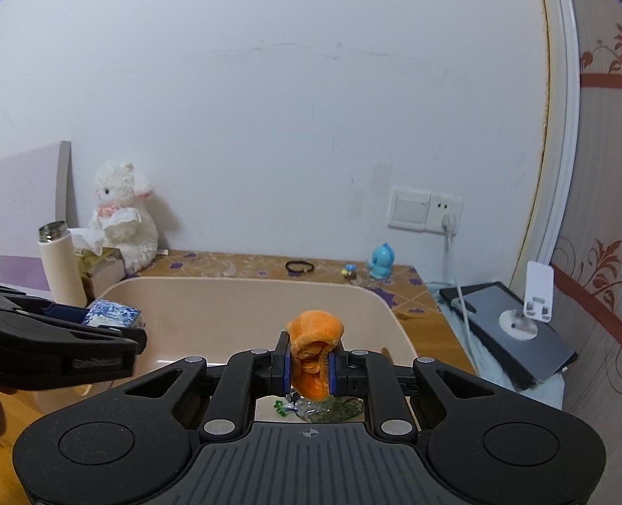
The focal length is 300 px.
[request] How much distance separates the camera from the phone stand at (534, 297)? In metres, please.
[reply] Approximately 0.455 metres.
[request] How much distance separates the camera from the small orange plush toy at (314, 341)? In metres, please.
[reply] Approximately 0.111 metres.
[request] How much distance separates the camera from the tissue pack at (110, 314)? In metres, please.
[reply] Approximately 0.174 metres.
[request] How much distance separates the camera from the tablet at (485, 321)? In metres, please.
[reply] Approximately 0.535 metres.
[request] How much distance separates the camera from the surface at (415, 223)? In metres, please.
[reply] Approximately 0.642 metres.
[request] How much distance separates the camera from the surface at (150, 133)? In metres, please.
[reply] Approximately 0.557 metres.
